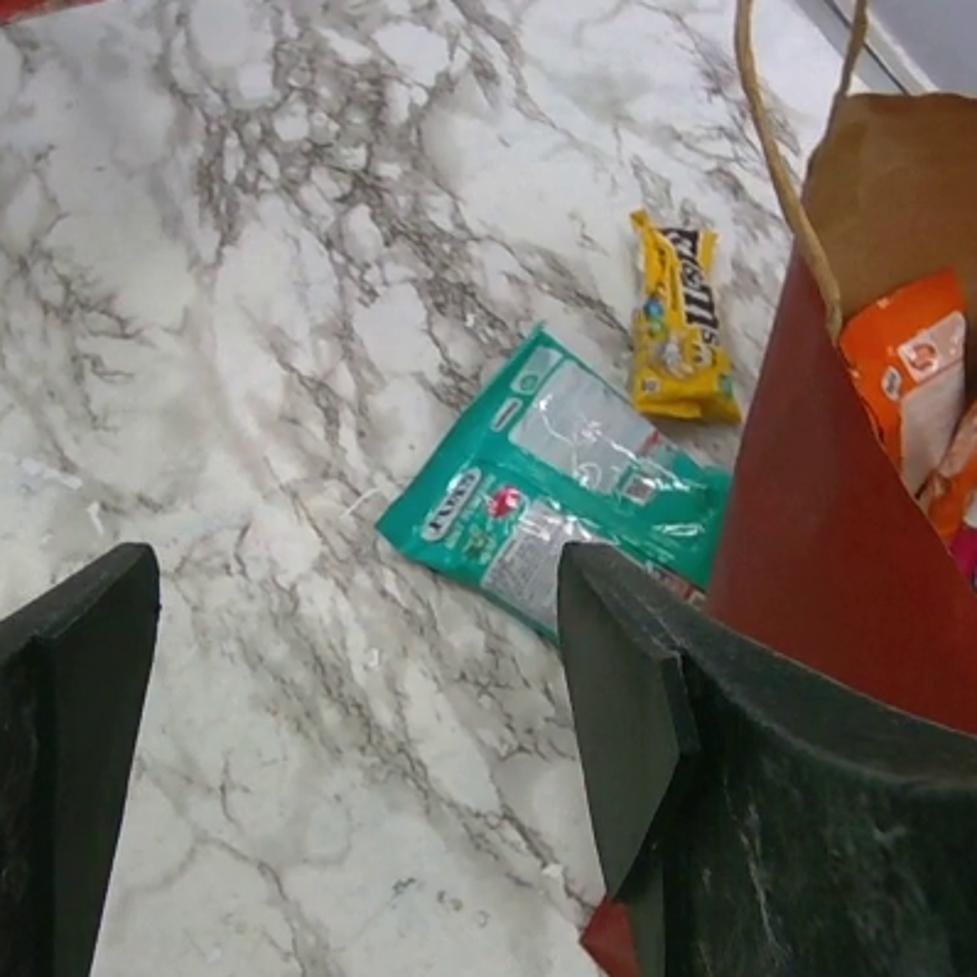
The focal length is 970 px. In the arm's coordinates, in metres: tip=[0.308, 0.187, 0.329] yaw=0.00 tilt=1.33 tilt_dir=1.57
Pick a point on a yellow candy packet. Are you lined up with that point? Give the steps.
Yellow candy packet: pixel (683, 381)
Going straight down, the gripper lands at: (371, 788)
Error right in the image ~ 0.156 m
Error up in the image ~ 0.188 m
Image right, in the arm's axes = (cos(yaw), sin(yaw)) = (cos(0.00), sin(0.00)) = (1.000, 0.000)
Image up, in the arm's axes = (-sin(yaw), cos(yaw)) = (0.000, 1.000)
Move = error right * image right + error up * image up = 0.156 * (1.000, 0.000) + 0.188 * (0.000, 1.000) = (0.156, 0.188) m
New position = tip + move = (0.308, 0.187) + (0.156, 0.188) = (0.464, 0.375) m
Length of the move = sqrt(0.156**2 + 0.188**2) = 0.244 m
Lined up (within 0.02 m)? 0.244 >= 0.02, so no
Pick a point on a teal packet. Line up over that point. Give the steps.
Teal packet: pixel (548, 462)
Going straight down, the gripper lands at: (371, 788)
Error right in the image ~ 0.084 m
Error up in the image ~ 0.143 m
Image right, in the arm's axes = (cos(yaw), sin(yaw)) = (cos(0.00), sin(0.00)) = (1.000, 0.000)
Image up, in the arm's axes = (-sin(yaw), cos(yaw)) = (0.000, 1.000)
Move = error right * image right + error up * image up = 0.084 * (1.000, 0.000) + 0.143 * (0.000, 1.000) = (0.084, 0.143) m
New position = tip + move = (0.308, 0.187) + (0.084, 0.143) = (0.392, 0.330) m
Length of the move = sqrt(0.084**2 + 0.143**2) = 0.166 m
Lined up before moving (within 0.02 m)? 0.166 >= 0.02, so no
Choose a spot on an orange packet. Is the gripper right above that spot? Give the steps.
Orange packet: pixel (902, 344)
Going straight down, the gripper lands at: (371, 788)
Error right in the image ~ 0.206 m
Error up in the image ~ 0.146 m
Image right, in the arm's axes = (cos(yaw), sin(yaw)) = (cos(0.00), sin(0.00)) = (1.000, 0.000)
Image up, in the arm's axes = (-sin(yaw), cos(yaw)) = (0.000, 1.000)
Move = error right * image right + error up * image up = 0.206 * (1.000, 0.000) + 0.146 * (0.000, 1.000) = (0.206, 0.146) m
New position = tip + move = (0.308, 0.187) + (0.206, 0.146) = (0.514, 0.333) m
Length of the move = sqrt(0.206**2 + 0.146**2) = 0.252 m
Lined up (within 0.02 m)? 0.252 >= 0.02, so no
